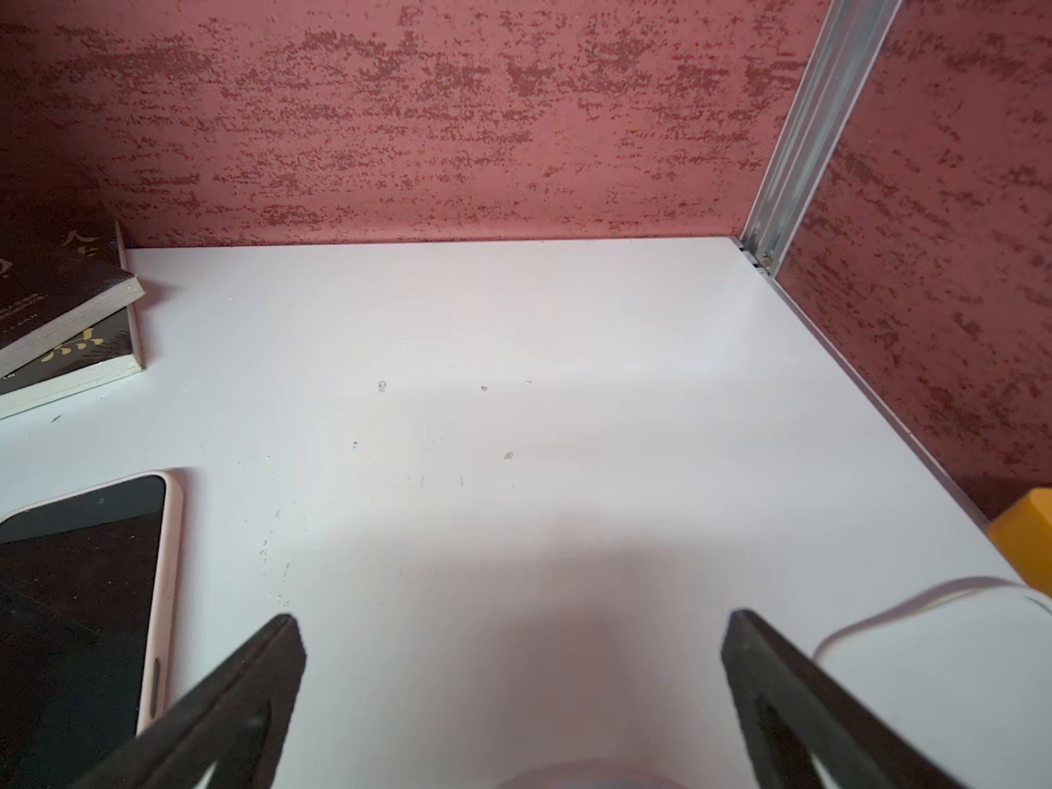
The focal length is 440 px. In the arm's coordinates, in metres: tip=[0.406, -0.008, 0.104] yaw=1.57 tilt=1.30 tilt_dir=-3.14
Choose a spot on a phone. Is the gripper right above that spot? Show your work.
Phone: at (48, 675)
Going straight down, the gripper lands at: (510, 747)
Offset right in the image ≈ -0.178 m
Offset up in the image ≈ 0.017 m
Image right, in the arm's axes = (cos(yaw), sin(yaw)) = (cos(1.57), sin(1.57)) = (0.001, 1.000)
Image up, in the arm's axes = (-sin(yaw), cos(yaw)) = (-1.000, 0.001)
Move = offset right * image right + offset up * image up = -0.178 * (0.001, 1.000) + 0.017 * (-1.000, 0.001) = (-0.017, -0.178) m
Target = tip + move = (0.406, -0.008) + (-0.017, -0.178) = (0.389, -0.186) m
Distance to move = sqrt((-0.017)^2 + (-0.178)^2) = 0.179 m
Lined up (within 0.02 m)? 0.179 >= 0.02, so no
